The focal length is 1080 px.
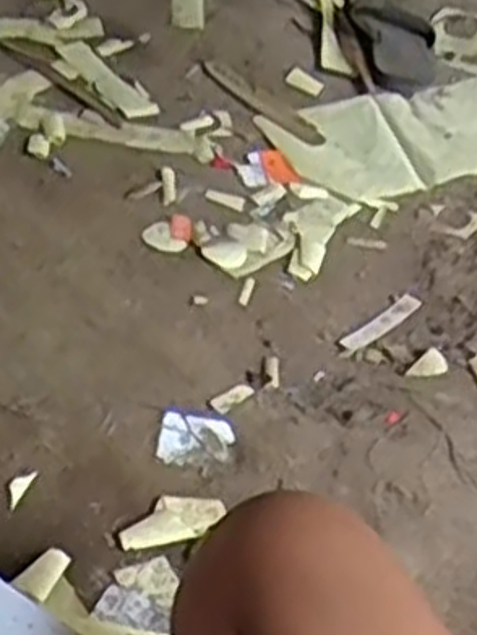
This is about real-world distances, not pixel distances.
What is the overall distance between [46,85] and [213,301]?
38.9 centimetres

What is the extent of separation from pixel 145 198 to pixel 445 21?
585 mm

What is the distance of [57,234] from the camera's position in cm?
110.3

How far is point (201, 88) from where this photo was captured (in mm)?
1353

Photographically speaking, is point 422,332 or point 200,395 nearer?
point 200,395

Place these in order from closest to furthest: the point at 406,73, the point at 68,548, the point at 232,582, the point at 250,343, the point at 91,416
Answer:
the point at 232,582 < the point at 68,548 < the point at 91,416 < the point at 250,343 < the point at 406,73

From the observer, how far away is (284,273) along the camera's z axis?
1.128 metres

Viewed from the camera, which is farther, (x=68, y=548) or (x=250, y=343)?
(x=250, y=343)

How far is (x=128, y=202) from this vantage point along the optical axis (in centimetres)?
117.1

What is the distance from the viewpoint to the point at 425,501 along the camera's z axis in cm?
86.4

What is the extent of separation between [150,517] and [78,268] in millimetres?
331

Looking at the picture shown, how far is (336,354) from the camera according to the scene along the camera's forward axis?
1.050 metres

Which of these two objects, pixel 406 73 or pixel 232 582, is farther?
pixel 406 73

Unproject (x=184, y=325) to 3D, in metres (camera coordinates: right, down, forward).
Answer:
(-0.052, 0.008, 1.034)

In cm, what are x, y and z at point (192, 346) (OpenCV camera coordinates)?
(-4.3, 2.8, 101.1)

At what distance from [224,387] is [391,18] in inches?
29.05

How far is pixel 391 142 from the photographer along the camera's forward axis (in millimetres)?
1317

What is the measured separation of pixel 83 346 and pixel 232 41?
0.616m

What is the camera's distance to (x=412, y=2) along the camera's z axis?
1.560 metres

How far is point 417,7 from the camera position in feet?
5.162

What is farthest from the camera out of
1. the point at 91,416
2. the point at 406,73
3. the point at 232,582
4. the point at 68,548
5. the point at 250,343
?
the point at 406,73

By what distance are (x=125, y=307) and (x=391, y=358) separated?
257 millimetres

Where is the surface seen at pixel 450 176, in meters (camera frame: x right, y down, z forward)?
(0.236, -0.156, 1.276)
